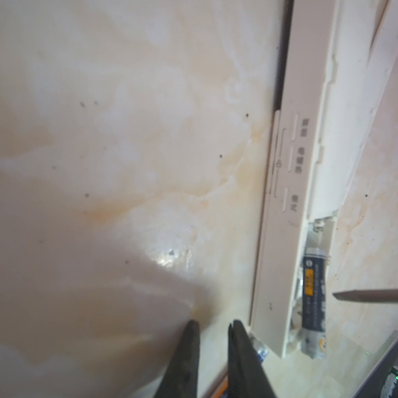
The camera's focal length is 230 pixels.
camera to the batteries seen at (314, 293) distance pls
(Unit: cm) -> The camera is 10.0cm from the batteries seen at (314, 293).
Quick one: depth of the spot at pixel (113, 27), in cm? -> Its depth is about 6.2cm.
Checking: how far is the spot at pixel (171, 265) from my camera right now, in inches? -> About 3.3in.
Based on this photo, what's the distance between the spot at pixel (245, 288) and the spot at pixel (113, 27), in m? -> Approximately 0.105m.
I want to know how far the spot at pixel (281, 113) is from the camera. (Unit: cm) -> Its depth is about 9.4cm.
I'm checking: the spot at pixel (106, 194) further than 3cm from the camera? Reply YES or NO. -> YES
